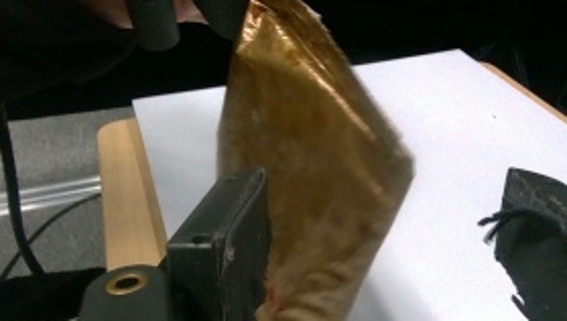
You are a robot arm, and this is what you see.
Q: In the actual world, the surface at (488,163) is how far from the surface at (517,120), in metres?
A: ~0.112 m
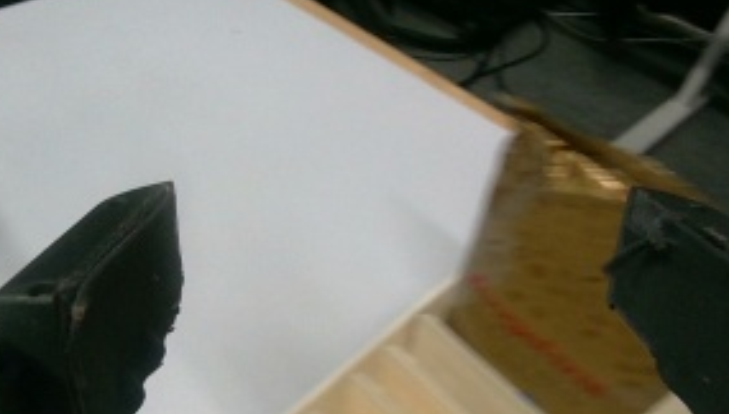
Q: In the actual world, the surface at (379,325) is how far from the surface at (262,177), in metres?
A: ~0.147 m
